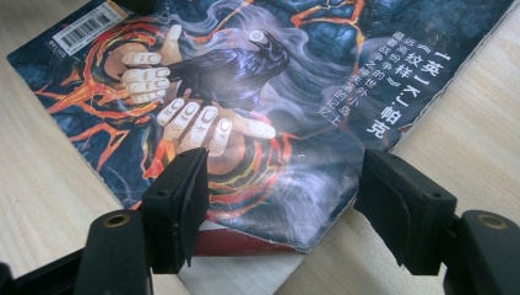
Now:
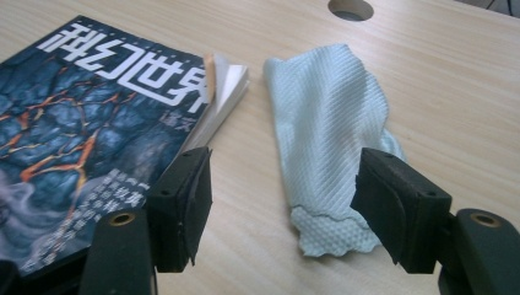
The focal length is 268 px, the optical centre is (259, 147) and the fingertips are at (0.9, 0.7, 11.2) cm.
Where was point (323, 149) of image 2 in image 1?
out of view
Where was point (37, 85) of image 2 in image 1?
out of view
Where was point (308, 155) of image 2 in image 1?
out of view
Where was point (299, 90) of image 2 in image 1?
out of view
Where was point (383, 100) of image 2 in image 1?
out of view
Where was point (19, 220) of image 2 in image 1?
[300, 65]
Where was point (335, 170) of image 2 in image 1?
out of view
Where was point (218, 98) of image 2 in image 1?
out of view
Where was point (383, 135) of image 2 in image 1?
out of view
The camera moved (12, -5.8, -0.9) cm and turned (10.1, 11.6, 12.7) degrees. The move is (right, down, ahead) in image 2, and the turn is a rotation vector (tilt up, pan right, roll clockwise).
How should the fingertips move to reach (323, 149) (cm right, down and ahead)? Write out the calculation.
Match in image 1: out of view, so can't triangulate
Depth by eye ~ 16.4 cm
Right of the camera = (x - centre x) * depth / focal length = (323 - 259) * 16.4 / 268 = 3.9 cm
Down from the camera = (y - centre y) * depth / focal length = (149 - 147) * 16.4 / 268 = 0.1 cm
From the fingertips = (right, down, depth) - fingertips = (3.9, 0.1, 16.4) - (0.9, 0.7, 11.2) = (3.0, -0.6, 5.2) cm
Between the fingers? no
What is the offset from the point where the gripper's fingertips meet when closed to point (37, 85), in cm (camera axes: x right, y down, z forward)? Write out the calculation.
Match in image 1: out of view, so can't triangulate
Depth by eye ~ 20.1 cm
Right of the camera ~ -16.9 cm
Down from the camera ~ -4.7 cm
From the fingertips = (right, down, depth) - fingertips = (-16.9, -4.7, 20.1) - (0.9, 0.7, 11.2) = (-17.8, -5.4, 8.9) cm
Between the fingers? no
